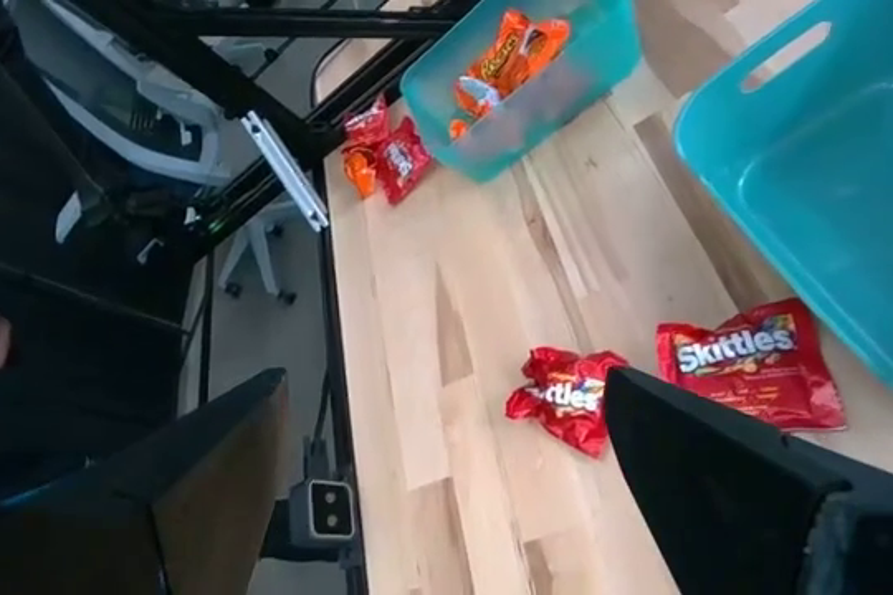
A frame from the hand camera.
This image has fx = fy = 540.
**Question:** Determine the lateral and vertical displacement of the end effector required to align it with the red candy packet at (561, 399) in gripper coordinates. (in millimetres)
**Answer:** right by 91 millimetres / down by 128 millimetres

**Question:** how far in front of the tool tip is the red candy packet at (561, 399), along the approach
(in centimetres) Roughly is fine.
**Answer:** 21 centimetres

